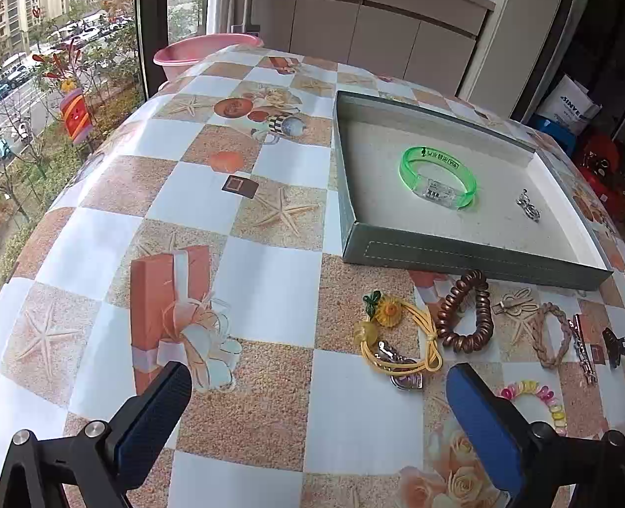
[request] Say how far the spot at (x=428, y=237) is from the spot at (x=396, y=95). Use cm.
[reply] approximately 34.0cm
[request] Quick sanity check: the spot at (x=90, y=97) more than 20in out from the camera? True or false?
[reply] true
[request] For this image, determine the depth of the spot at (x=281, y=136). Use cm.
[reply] approximately 28.2cm
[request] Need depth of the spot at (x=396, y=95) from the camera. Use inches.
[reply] approximately 16.3in
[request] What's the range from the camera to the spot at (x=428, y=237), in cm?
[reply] approximately 17.4cm
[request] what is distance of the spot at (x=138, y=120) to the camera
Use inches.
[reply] approximately 10.5in
